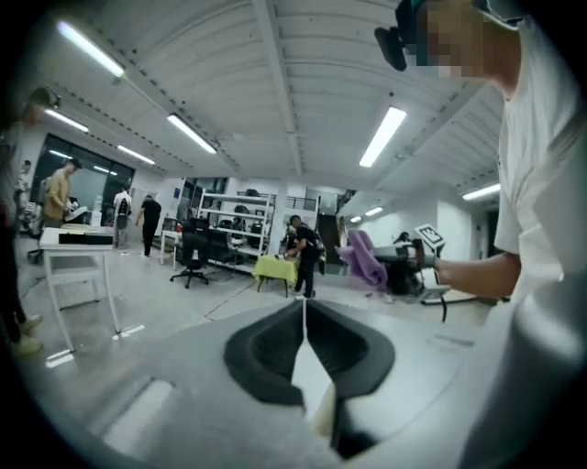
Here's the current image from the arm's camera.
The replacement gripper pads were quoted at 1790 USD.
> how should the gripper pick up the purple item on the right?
Gently pinch a fold, then lift slowly.
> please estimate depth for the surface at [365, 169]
Approximately 305 cm.
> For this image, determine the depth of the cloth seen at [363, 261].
Approximately 25 cm.
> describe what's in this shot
A fisheye view of a bright workshop or lab with several people standing around, tables, shelving, an office chair, and a person close by on the right with a handheld device holding something purple.
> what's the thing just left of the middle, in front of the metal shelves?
It's a black office chair on wheels.
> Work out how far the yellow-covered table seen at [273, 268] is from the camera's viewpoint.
Approximately 239 cm.
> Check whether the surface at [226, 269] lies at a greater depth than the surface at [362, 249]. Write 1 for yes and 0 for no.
1
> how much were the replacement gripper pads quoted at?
They were quoted at 1790 USD.
